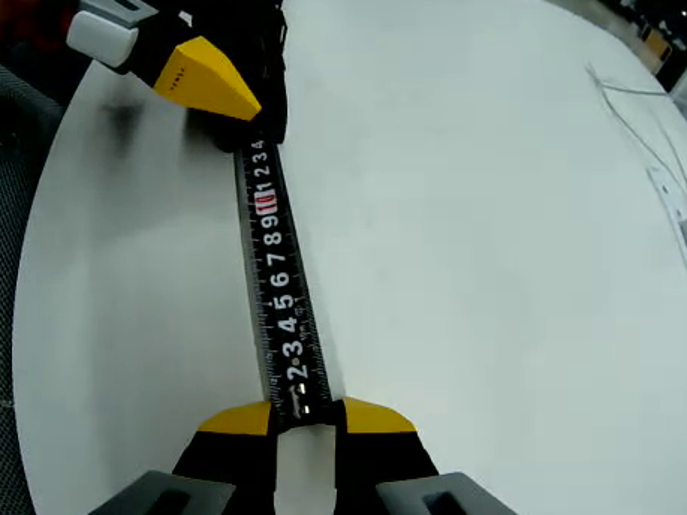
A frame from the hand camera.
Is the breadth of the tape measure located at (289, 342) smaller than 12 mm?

No.

